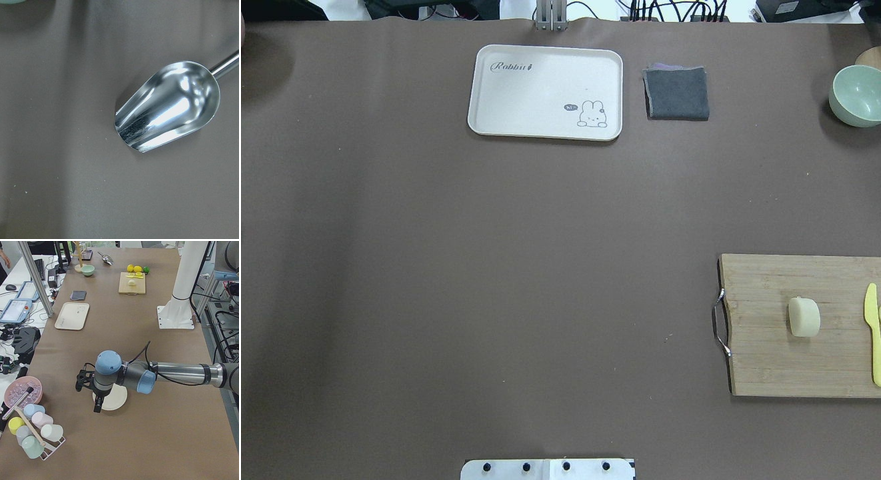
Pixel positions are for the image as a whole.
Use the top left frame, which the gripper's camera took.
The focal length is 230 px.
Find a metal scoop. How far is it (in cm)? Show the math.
Pixel: (169, 107)
Endpoints: (179, 61), (206, 123)
Size in pixels = sqrt((206 - 179)^2 + (123 - 61)^2) = 68 px
Physical size: about 9.4 cm
Depth = focal length * physical size / size in pixels = 230 * 9.4 / 68 = 31.8 cm
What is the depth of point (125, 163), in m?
0.350
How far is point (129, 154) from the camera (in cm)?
35.0
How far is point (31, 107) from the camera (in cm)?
34.3
